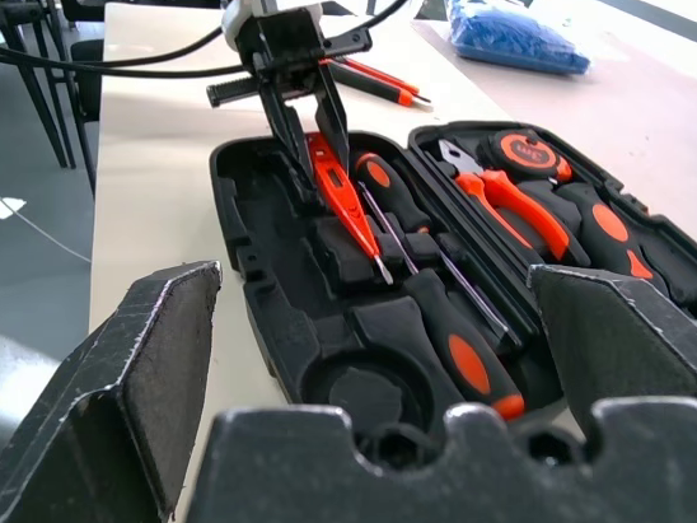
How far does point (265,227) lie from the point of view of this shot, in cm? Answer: The camera is separated from point (265,227) by 31.1 cm.
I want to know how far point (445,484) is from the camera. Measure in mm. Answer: Point (445,484) sits 46 mm from the camera.
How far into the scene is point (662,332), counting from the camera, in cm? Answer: From where the picture was taken, point (662,332) is about 6.5 cm away.
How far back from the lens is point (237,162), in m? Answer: The z-distance from the camera to point (237,162) is 0.340 m.
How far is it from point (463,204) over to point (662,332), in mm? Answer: The direct distance between point (463,204) and point (662,332) works out to 267 mm.
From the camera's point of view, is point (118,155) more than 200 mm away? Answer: yes
